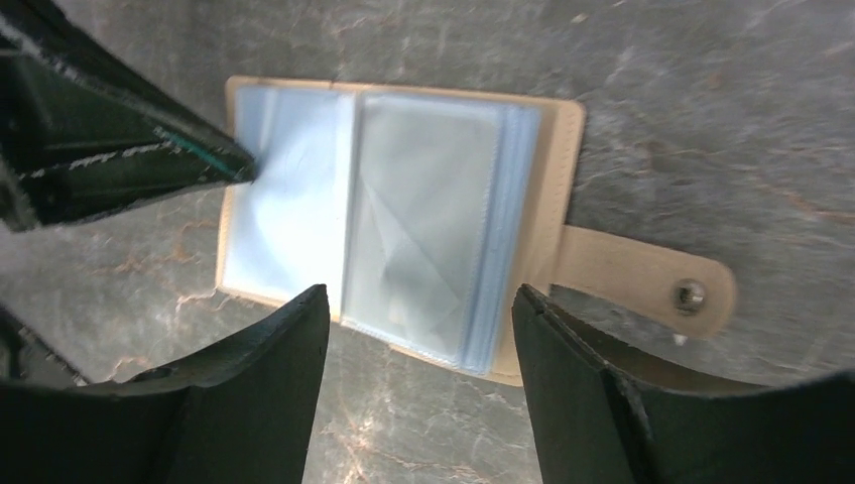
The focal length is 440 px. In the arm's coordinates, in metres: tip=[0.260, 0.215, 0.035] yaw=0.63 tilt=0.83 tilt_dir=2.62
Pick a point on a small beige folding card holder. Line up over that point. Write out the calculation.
Small beige folding card holder: pixel (401, 207)
Going straight down, the gripper lands at: (444, 279)
Error right in the picture ≈ -0.018 m
Error up in the picture ≈ 0.027 m
Picture right, in the arm's axes = (cos(yaw), sin(yaw)) = (cos(0.63), sin(0.63)) = (0.808, 0.589)
Picture up, in the arm's axes = (-sin(yaw), cos(yaw)) = (-0.589, 0.808)
Move = error right × picture right + error up × picture up = -0.018 × (0.808, 0.589) + 0.027 × (-0.589, 0.808) = (-0.030, 0.011) m
Goal = tip + move = (0.260, 0.215) + (-0.030, 0.011) = (0.230, 0.226) m
Length of the move = √((-0.030)² + 0.011²) = 0.032 m
Lined up to begin with (within 0.02 m)? 0.032 ≥ 0.02, so no
